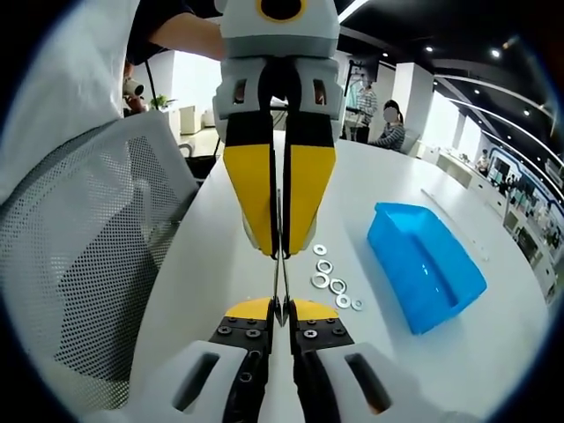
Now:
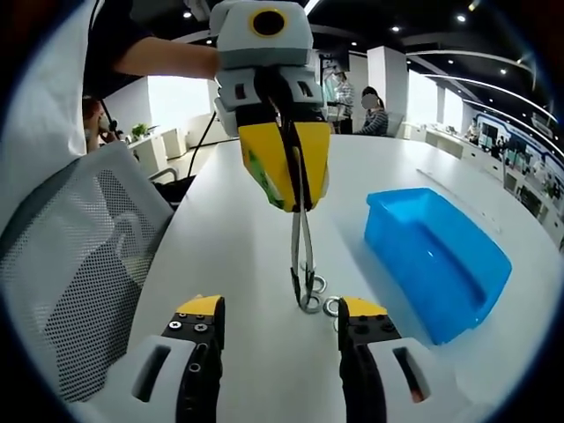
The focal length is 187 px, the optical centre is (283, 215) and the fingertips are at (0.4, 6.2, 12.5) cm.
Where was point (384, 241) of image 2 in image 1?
[383, 244]
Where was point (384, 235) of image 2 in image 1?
[383, 239]
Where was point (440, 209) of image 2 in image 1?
[433, 227]
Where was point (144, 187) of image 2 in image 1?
[175, 159]
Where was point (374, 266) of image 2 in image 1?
[371, 261]
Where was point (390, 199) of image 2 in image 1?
[393, 210]
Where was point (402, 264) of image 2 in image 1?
[394, 265]
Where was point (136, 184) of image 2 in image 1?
[168, 155]
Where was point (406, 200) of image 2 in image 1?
[406, 214]
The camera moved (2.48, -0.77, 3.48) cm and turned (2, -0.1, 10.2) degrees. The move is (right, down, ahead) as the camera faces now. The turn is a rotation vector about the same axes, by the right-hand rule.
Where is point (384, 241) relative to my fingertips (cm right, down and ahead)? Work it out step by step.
Match in image 1: (383, 244)
Lens distortion: too large to triangulate
Depth ≈ 16.4 cm
Right of the camera ≈ 10.0 cm
Down from the camera ≈ 2.6 cm
Offset = (right, down, depth) - fingertips = (10.0, 2.6, 16.4) - (0.4, 6.2, 12.5) = (9.6, -3.6, 3.9) cm
Is that point where the fingertips would close? no
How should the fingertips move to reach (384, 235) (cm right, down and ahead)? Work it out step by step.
Match in image 1: (383, 239)
Lens distortion: too large to triangulate
Depth ≈ 16.3 cm
Right of the camera ≈ 9.9 cm
Down from the camera ≈ 2.0 cm
Offset = (right, down, depth) - fingertips = (9.9, 2.0, 16.3) - (0.4, 6.2, 12.5) = (9.5, -4.2, 3.8) cm
Is that point where the fingertips would close? no
